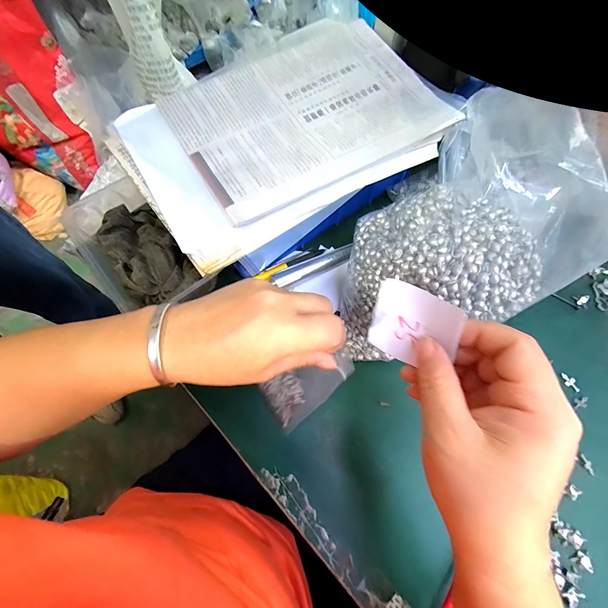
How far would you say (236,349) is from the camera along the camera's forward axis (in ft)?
0.603

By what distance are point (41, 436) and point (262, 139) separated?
1.024ft

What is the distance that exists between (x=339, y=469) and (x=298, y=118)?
0.364 meters

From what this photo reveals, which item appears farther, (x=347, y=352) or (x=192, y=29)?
(x=192, y=29)

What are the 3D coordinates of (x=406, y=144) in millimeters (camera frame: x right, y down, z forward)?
(104, -161, 315)

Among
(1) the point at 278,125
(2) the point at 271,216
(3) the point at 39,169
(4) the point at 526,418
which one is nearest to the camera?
(4) the point at 526,418

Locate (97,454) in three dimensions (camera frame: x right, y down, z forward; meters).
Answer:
(-0.631, 0.461, 0.951)

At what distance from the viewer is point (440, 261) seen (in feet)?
0.784

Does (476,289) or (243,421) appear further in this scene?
(243,421)

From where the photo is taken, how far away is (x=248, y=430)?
35.8 cm

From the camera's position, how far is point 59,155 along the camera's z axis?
1220 millimetres

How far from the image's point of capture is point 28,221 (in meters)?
1.243

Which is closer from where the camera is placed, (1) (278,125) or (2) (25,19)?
(1) (278,125)

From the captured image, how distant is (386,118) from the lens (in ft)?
1.082

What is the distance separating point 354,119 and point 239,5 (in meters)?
1.563

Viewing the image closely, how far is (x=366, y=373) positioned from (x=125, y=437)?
93.4 centimetres

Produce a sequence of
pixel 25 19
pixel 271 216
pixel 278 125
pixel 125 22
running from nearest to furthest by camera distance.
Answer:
pixel 271 216 < pixel 278 125 < pixel 25 19 < pixel 125 22

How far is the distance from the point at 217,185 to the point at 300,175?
79 mm

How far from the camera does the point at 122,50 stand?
4.099ft

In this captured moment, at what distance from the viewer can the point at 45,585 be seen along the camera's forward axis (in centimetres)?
14.5

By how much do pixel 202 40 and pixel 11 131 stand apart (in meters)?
0.855

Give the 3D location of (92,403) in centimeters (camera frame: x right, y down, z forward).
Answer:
(-14.7, 6.9, 21.6)

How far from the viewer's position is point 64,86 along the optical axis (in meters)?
1.070
